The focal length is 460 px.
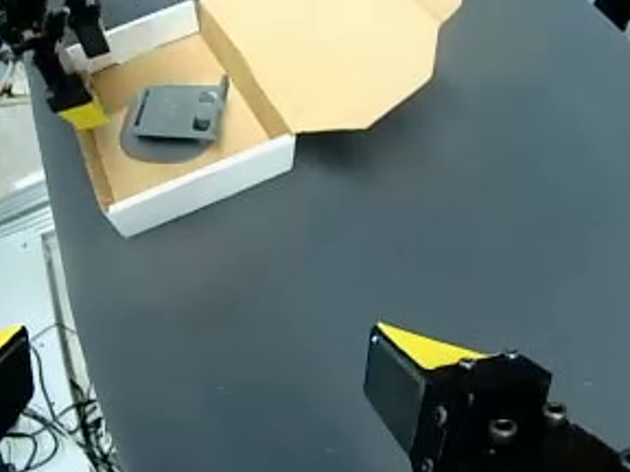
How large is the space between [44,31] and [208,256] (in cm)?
18.7

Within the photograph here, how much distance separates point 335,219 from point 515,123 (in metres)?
0.200

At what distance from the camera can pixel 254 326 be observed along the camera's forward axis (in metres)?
0.300

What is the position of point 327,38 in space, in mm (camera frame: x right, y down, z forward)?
(14, -152, 336)

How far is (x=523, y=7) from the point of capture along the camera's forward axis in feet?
1.564

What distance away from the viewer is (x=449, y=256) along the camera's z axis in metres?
0.329

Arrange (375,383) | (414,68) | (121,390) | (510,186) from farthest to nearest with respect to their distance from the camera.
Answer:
1. (510,186)
2. (414,68)
3. (121,390)
4. (375,383)

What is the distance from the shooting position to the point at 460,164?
36.6 centimetres

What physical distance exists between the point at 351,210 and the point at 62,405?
86.6 cm

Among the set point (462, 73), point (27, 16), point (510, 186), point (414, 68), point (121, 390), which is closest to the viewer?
point (27, 16)

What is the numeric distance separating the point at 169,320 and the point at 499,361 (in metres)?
0.250

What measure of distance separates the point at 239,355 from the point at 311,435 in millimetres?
71

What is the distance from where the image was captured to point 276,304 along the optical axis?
1.007 ft

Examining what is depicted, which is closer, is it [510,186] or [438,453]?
[438,453]

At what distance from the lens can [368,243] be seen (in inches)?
13.01

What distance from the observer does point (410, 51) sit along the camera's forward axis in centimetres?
31.1

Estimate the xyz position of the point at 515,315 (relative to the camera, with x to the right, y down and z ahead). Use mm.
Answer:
(148, 60, 312)

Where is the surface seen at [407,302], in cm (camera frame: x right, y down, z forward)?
(6.5, 4.6, 31.3)

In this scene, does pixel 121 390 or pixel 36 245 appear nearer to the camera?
pixel 121 390

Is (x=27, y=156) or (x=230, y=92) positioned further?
(x=27, y=156)

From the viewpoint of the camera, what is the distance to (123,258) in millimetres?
313

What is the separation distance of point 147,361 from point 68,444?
0.756 m

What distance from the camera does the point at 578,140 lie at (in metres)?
0.386
